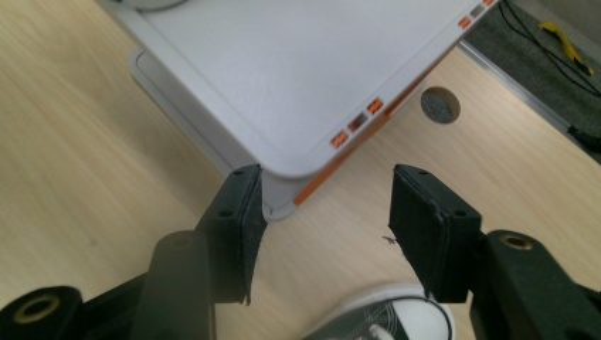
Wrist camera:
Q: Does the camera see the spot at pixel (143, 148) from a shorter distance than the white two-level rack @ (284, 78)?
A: no
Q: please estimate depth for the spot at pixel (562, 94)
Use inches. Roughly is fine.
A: Its depth is about 52 inches.
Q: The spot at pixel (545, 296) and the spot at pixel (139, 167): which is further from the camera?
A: The spot at pixel (139, 167).
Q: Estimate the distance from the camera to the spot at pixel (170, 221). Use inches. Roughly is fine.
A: That's 11 inches.
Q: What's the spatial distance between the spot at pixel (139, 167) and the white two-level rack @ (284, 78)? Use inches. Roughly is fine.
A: I'd say 9 inches.
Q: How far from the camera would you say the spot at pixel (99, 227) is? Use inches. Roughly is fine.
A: About 11 inches.
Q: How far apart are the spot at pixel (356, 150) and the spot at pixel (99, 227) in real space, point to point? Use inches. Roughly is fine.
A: They're about 10 inches apart.
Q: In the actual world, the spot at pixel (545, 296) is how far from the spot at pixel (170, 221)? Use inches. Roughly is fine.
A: Close to 11 inches.
